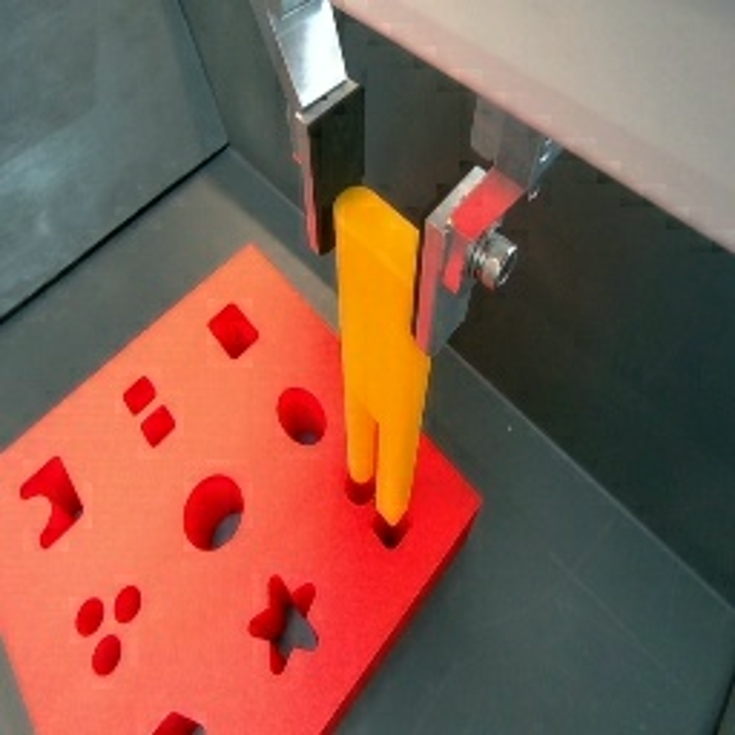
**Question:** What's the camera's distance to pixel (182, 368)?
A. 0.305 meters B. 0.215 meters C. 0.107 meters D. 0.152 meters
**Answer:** A. 0.305 meters

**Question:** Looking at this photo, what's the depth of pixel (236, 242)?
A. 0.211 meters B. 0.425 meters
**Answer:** B. 0.425 meters

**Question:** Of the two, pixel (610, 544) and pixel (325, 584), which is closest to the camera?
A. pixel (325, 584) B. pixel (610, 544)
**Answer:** A. pixel (325, 584)

